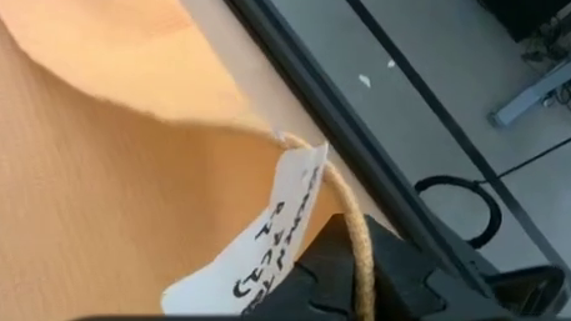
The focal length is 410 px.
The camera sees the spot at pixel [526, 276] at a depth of 283 mm.
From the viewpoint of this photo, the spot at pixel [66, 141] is 216 mm away.
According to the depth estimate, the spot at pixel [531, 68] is 2114 mm from the camera.
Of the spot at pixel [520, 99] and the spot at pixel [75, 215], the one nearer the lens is the spot at pixel [75, 215].
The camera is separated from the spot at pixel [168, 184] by 226 mm.
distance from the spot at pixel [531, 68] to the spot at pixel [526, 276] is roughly 2251 mm
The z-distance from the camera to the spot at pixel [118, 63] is 225 mm.
